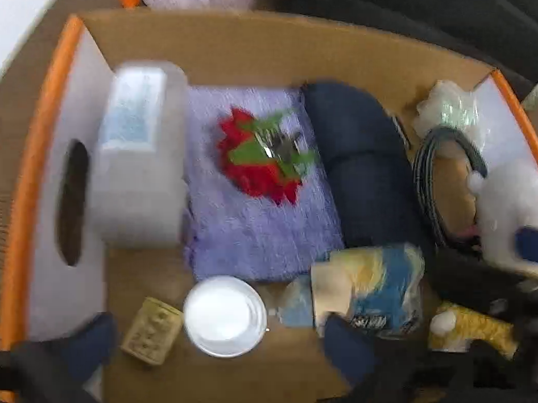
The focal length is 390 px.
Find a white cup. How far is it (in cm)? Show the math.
Pixel: (226, 316)
Edge pixels: (183, 317), (267, 317)
Size in the image = 267 - 183 = 84 px
Physical size ≈ 4.3 cm
Depth = focal length * physical size / size in the image = 390 * 4.3 / 84 = 20.0 cm
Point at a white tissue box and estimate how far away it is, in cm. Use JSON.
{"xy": [143, 156], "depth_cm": 16.5}
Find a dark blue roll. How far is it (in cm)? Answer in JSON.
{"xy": [365, 172], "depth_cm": 21.2}
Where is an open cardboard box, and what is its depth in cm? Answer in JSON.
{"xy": [277, 48], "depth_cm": 23.7}
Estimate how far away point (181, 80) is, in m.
0.19
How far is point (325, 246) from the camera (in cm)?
21.8
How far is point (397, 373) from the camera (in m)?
0.08
